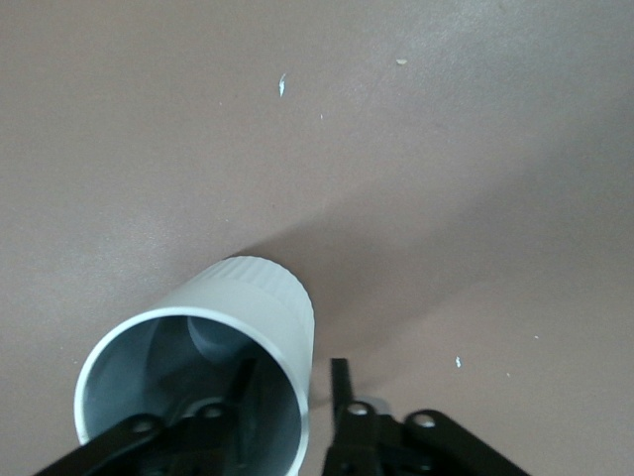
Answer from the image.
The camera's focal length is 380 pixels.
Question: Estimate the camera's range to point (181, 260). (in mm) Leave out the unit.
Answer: 212

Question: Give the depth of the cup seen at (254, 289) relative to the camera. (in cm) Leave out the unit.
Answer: 15.5

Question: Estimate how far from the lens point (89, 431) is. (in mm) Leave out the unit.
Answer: 125

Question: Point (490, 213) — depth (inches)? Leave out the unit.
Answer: 7.9

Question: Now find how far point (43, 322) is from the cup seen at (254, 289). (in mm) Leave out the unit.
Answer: 153

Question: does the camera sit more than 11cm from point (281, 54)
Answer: yes

